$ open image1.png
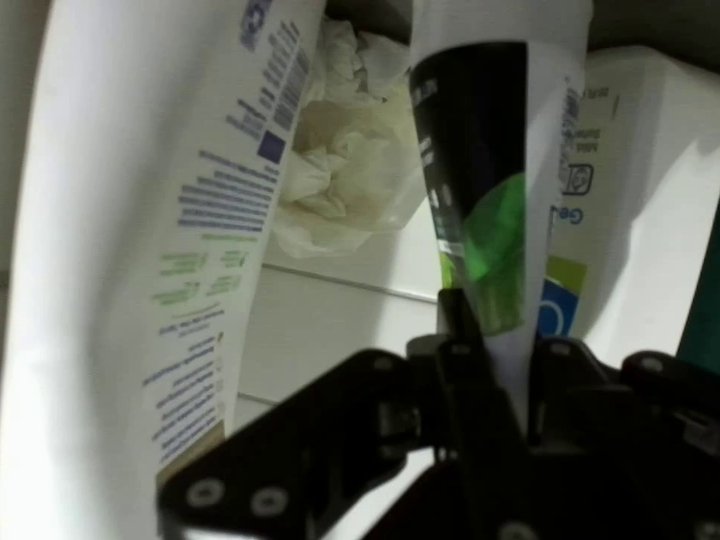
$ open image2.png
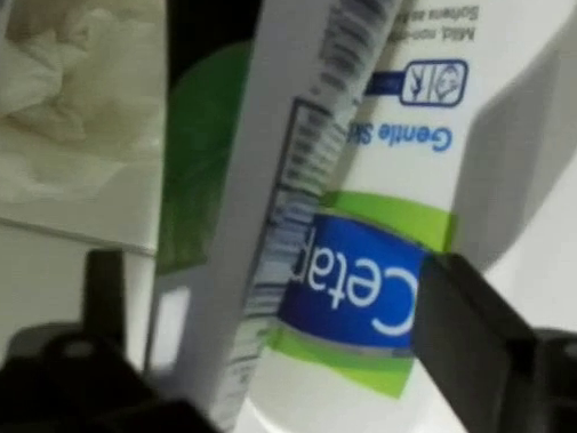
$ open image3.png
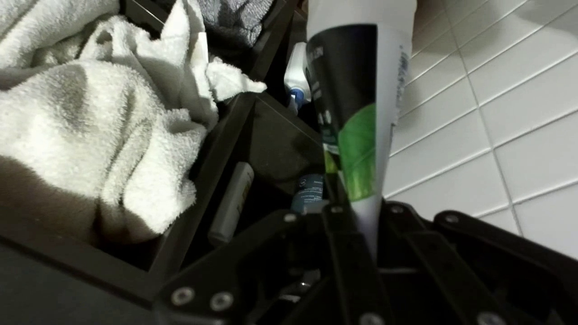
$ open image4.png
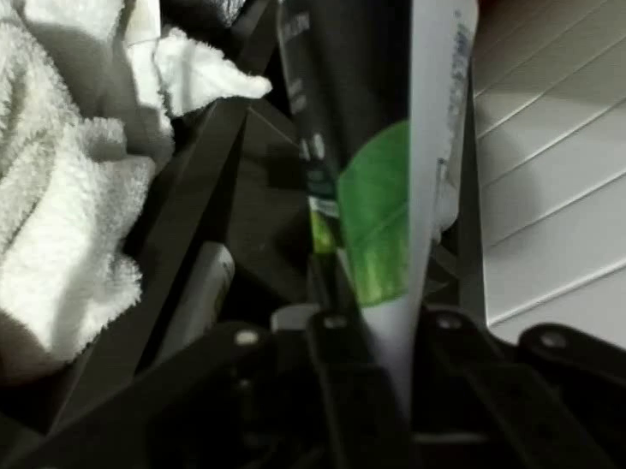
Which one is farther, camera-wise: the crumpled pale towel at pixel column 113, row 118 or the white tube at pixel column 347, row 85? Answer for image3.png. Between the white tube at pixel column 347, row 85 and the crumpled pale towel at pixel column 113, row 118, the one that lies farther from the camera is the crumpled pale towel.
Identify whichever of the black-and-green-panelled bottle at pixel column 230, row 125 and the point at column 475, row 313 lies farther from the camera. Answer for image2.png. When the black-and-green-panelled bottle at pixel column 230, row 125 and the point at column 475, row 313 are compared by camera distance, the farther is the point at column 475, row 313.
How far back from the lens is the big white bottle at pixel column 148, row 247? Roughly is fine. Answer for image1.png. The big white bottle at pixel column 148, row 247 sits 127 mm from the camera.
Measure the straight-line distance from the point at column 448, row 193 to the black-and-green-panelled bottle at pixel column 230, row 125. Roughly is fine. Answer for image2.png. Measured point to point, the point at column 448, row 193 and the black-and-green-panelled bottle at pixel column 230, row 125 are 75 mm apart.
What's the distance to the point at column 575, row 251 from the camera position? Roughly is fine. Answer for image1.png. The point at column 575, row 251 sits 177 mm from the camera.
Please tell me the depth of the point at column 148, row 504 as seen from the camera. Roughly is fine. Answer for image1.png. The camera depth at the point at column 148, row 504 is 138 mm.
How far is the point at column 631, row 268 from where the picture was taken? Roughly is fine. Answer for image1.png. From the lens, the point at column 631, row 268 is about 169 mm away.
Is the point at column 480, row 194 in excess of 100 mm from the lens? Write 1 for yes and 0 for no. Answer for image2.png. 1
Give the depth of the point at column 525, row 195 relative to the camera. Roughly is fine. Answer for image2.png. The range from the camera to the point at column 525, row 195 is 184 mm.
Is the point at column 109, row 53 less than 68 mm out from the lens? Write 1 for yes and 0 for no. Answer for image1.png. 0
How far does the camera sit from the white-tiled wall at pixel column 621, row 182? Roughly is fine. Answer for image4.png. As far as I can tell, the white-tiled wall at pixel column 621, row 182 is 435 mm from the camera.
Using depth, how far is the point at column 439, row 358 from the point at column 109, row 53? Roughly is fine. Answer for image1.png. As the crow flies, the point at column 439, row 358 to the point at column 109, row 53 is 95 mm.
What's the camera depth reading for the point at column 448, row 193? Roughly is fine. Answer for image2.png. The point at column 448, row 193 has a depth from the camera of 188 mm.
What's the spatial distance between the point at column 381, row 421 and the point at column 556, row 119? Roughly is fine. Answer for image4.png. The real-world distance between the point at column 381, row 421 and the point at column 556, row 119 is approximately 497 mm.
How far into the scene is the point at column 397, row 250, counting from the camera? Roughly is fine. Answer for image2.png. The point at column 397, row 250 appears at a camera distance of 193 mm.
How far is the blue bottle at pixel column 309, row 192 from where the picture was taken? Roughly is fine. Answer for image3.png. From the lens, the blue bottle at pixel column 309, row 192 is about 425 mm away.
